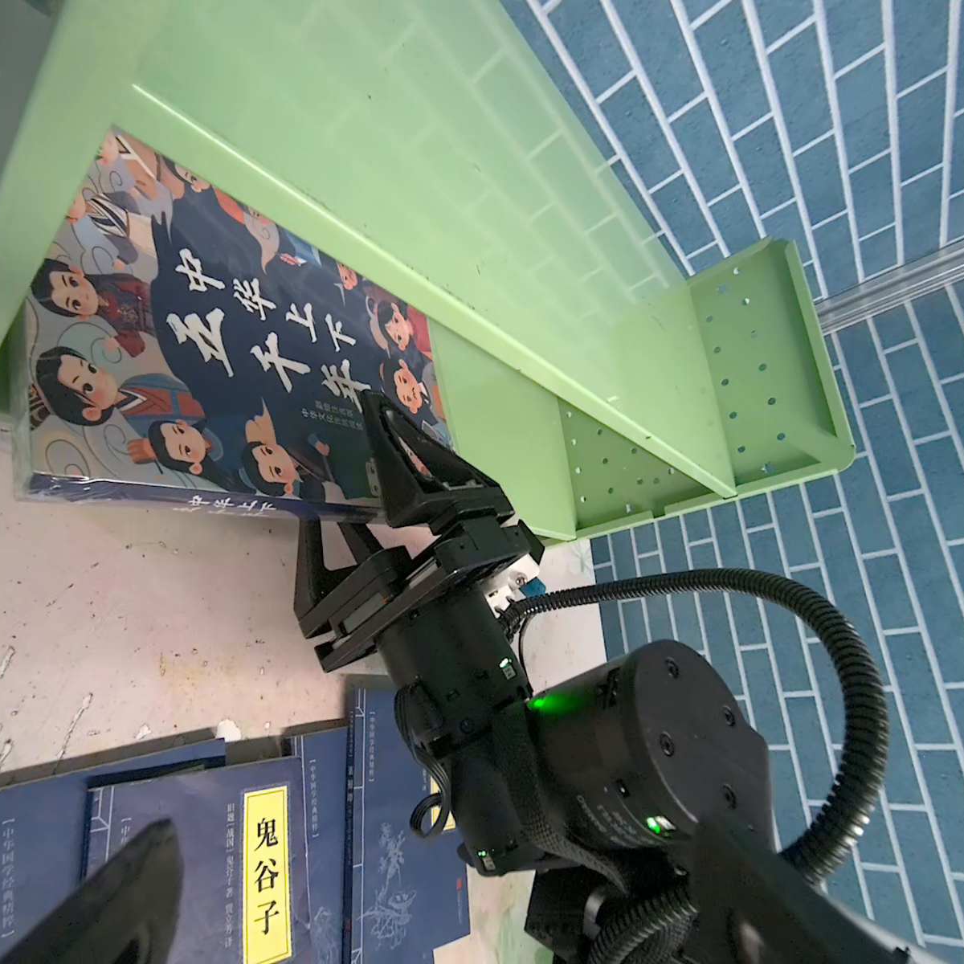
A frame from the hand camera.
(1) If the navy book @ (24, 825) were knocked directly away from the yellow label @ (265, 805), would it slide toward the right or left edge of the picture?
[A] right
[B] left
Solution: [B] left
(2) If a perception system reported the yellow label @ (265, 805)'s side relative to the gripper in the camera view with left and right swapped by a bug, which side would it report, right or left?
[A] left
[B] right
Solution: [B] right
(3) Turning the camera which way, right or left, would fail to move the navy book @ (24, 825) toward the centre of the frame?
[A] right
[B] left
Solution: [A] right
